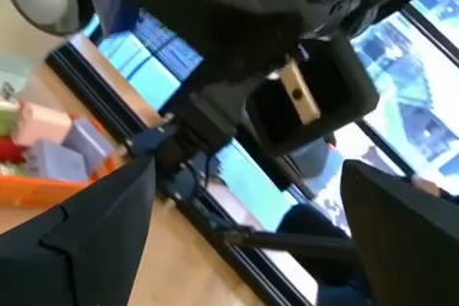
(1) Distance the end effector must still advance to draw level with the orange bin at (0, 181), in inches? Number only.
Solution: 8.0
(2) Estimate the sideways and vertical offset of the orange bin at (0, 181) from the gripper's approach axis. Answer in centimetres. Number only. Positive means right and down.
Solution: [-19.5, 12.4]
